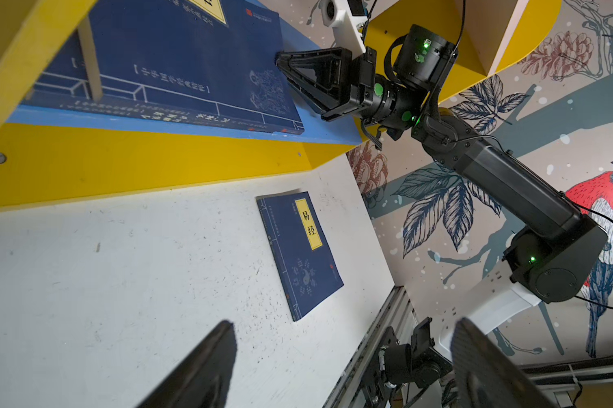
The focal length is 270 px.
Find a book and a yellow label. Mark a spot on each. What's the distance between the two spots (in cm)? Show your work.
Book: pixel (308, 271), depth ≈ 47.2 cm
Yellow label: pixel (305, 213), depth ≈ 52.3 cm
Gap across the image ≈ 8.6 cm
Depth gap = 52.3 − 47.2 = 5.1 cm
Distance = √(gap across the image² + depth gap²) = √(8.6² + 5.1²) = 10.0 cm
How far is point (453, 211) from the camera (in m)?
0.801
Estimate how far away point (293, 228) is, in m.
0.480
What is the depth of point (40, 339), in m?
0.198
